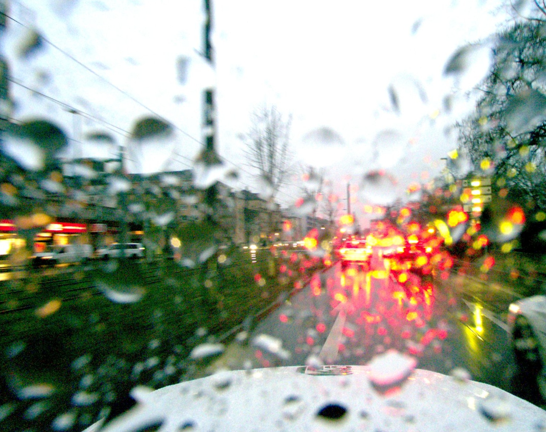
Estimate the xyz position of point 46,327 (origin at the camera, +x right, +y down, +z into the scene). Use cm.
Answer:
(-392, 195, 654)

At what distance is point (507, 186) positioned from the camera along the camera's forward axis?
2030 cm

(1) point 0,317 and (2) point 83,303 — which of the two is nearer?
(1) point 0,317

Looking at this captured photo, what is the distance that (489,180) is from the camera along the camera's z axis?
21.0 m

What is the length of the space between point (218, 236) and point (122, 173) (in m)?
16.9

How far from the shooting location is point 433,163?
2236cm

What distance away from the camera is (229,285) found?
11.2 m

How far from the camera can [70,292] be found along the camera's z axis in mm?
10803

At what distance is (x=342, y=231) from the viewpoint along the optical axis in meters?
48.7

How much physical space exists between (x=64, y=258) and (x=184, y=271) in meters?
23.0

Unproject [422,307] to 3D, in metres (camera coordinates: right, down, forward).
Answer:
(6.67, 4.01, 14.15)

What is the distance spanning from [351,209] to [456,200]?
87.2 ft

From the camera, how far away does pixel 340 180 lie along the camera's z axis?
4868cm

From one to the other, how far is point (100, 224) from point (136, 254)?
6829 millimetres

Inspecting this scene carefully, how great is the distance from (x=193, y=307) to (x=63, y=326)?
2.19m

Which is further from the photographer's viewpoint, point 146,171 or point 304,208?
point 146,171

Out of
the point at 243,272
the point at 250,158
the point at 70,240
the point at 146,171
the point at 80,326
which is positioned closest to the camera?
the point at 80,326

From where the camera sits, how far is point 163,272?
16.9 metres

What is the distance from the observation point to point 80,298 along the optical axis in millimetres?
9474

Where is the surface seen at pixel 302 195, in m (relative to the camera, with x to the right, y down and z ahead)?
(2.19, -1.33, 23.33)

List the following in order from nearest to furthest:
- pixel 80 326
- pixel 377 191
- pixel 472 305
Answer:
pixel 80 326 → pixel 472 305 → pixel 377 191

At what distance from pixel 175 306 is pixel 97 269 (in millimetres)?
16165

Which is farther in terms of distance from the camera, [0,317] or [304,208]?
[304,208]
